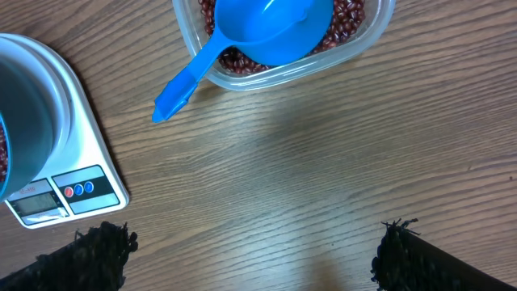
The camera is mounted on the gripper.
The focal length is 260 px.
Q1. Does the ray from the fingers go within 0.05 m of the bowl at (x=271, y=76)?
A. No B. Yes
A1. B

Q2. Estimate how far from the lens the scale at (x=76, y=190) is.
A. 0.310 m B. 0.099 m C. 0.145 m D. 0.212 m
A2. A

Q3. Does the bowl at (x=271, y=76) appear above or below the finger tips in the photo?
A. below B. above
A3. B

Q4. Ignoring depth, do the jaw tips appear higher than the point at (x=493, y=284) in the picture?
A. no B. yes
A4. B

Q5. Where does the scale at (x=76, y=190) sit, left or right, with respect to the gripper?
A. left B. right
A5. A

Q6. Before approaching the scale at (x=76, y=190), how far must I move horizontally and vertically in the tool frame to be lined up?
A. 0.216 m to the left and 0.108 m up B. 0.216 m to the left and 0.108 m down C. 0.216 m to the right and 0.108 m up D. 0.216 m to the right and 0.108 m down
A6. B

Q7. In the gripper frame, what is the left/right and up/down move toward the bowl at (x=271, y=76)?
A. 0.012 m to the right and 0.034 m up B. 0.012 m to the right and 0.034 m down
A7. A

